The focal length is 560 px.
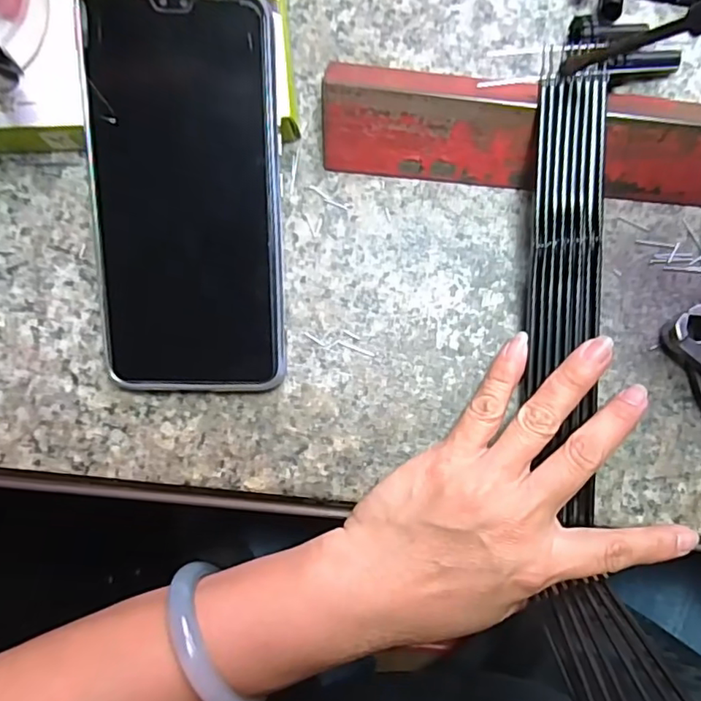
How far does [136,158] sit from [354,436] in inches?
5.74

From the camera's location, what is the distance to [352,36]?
11.29 inches

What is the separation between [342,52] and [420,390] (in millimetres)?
162

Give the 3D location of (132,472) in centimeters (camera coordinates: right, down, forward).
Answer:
(-9.5, 5.6, 26.4)

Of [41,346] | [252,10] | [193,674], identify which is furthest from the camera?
[41,346]

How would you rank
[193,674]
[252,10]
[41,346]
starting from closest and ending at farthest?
[193,674]
[252,10]
[41,346]

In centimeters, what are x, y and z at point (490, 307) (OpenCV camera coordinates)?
(6.7, -2.0, 26.4)

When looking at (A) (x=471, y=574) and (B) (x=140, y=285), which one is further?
(B) (x=140, y=285)

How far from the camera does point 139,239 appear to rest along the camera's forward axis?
26.0cm

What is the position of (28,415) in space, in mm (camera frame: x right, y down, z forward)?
(-139, 31, 272)

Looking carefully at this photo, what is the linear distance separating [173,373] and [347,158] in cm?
12.4

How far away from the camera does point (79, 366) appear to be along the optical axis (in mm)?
273

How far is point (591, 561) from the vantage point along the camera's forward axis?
0.731 ft

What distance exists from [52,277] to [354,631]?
20.4 cm

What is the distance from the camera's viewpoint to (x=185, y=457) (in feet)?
0.87

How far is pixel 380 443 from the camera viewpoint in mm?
259

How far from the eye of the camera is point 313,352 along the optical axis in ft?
0.88

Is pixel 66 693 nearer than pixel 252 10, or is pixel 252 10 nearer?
pixel 66 693

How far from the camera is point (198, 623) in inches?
8.89

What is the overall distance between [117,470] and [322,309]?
11.6 centimetres

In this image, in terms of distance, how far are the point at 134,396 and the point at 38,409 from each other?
0.136ft

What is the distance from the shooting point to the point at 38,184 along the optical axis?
0.940ft

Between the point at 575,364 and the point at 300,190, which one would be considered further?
the point at 300,190
